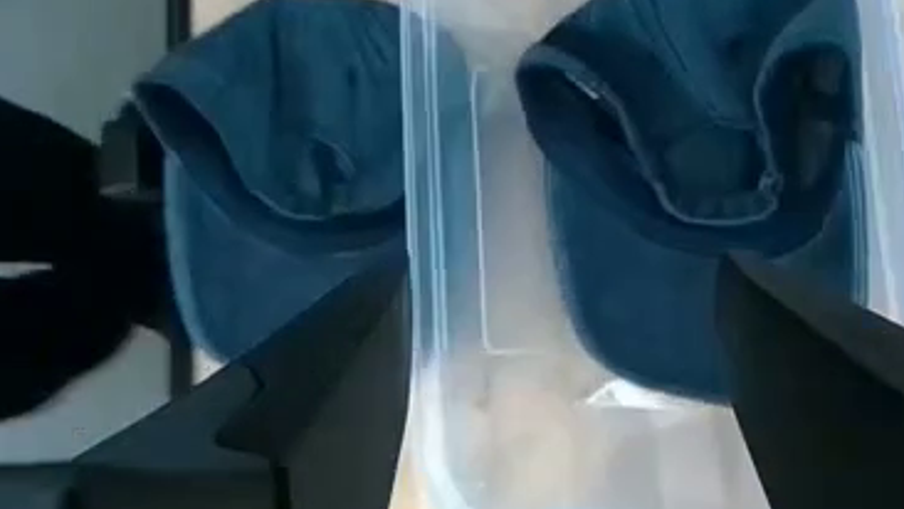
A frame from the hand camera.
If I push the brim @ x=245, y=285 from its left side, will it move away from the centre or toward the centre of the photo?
toward the centre
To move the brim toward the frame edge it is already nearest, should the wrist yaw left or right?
right
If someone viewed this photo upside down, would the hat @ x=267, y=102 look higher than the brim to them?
no
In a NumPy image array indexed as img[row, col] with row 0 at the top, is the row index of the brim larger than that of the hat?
yes
